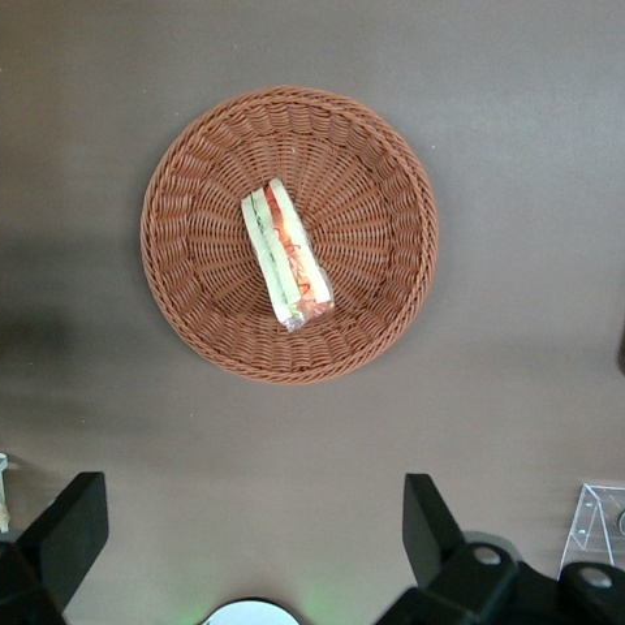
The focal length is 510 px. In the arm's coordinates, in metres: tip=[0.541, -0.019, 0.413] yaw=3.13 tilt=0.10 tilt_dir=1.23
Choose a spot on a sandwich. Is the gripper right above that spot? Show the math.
Sandwich: pixel (287, 253)
Going straight down, the gripper lands at: (290, 296)
Error right in the image ≈ -0.003 m
Error up in the image ≈ 0.033 m
Image right, in the arm's axes = (cos(yaw), sin(yaw)) = (cos(3.13), sin(3.13)) = (-1.000, 0.012)
Image up, in the arm's axes = (-sin(yaw), cos(yaw)) = (-0.012, -1.000)
Move = error right × image right + error up × image up = -0.003 × (-1.000, 0.012) + 0.033 × (-0.012, -1.000) = (0.003, -0.033) m
New position = tip + move = (0.541, -0.019) + (0.003, -0.033) = (0.544, -0.052) m
Distance to move = √(0.003² + (-0.033)²) = 0.033 m
Lined up (within 0.02 m)? 0.033 ≥ 0.02, so no
